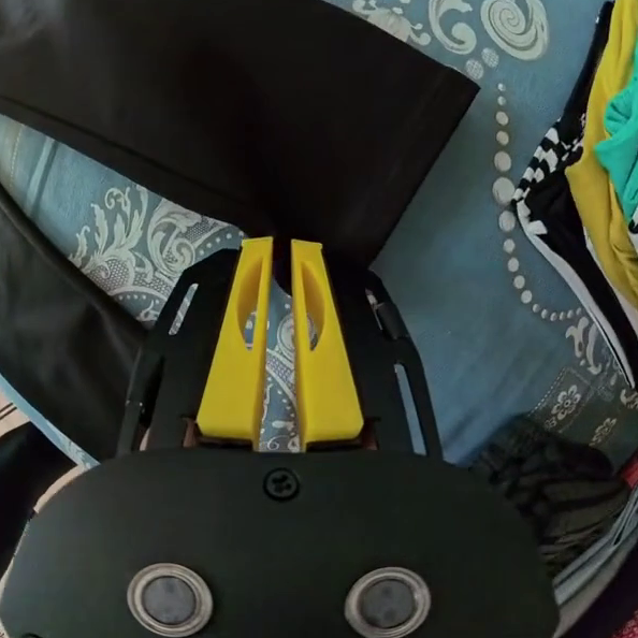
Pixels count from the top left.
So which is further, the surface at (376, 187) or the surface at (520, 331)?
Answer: The surface at (520, 331)
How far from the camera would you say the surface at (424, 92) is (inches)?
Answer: 6.1 inches
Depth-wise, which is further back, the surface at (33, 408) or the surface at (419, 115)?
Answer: The surface at (33, 408)
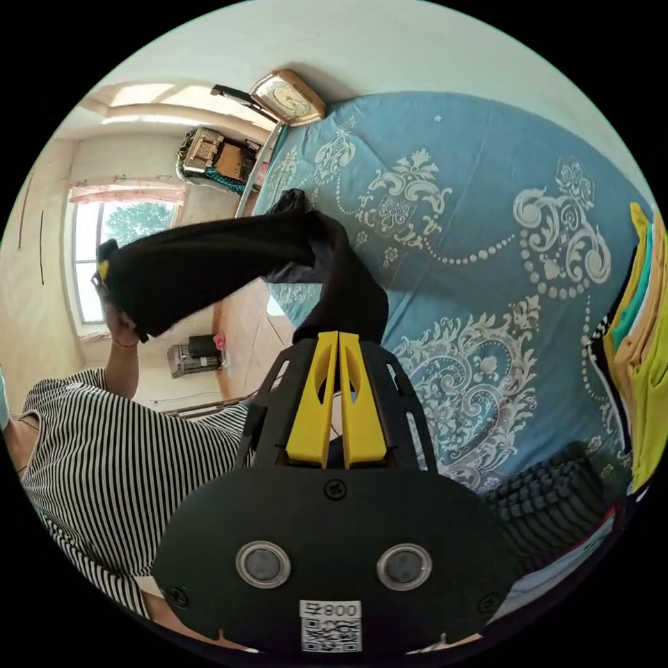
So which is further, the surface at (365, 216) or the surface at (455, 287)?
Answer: The surface at (365, 216)
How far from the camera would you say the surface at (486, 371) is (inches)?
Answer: 10.9 inches
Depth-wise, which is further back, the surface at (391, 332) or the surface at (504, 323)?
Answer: The surface at (391, 332)
